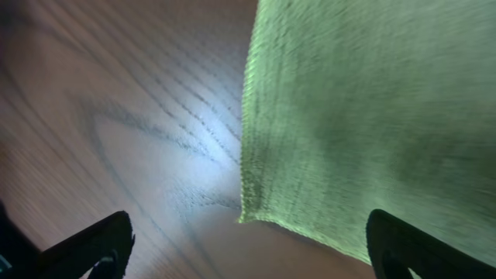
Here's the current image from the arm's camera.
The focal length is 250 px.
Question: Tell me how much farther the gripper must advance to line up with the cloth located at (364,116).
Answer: About 43 millimetres, forward only.

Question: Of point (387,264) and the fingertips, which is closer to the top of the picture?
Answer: The fingertips are nearer the top of the picture than point (387,264).

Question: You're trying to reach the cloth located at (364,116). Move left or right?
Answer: That's right.

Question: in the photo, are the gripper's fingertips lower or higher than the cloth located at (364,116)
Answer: In the photo, the gripper's fingertips appear lower than the cloth located at (364,116).

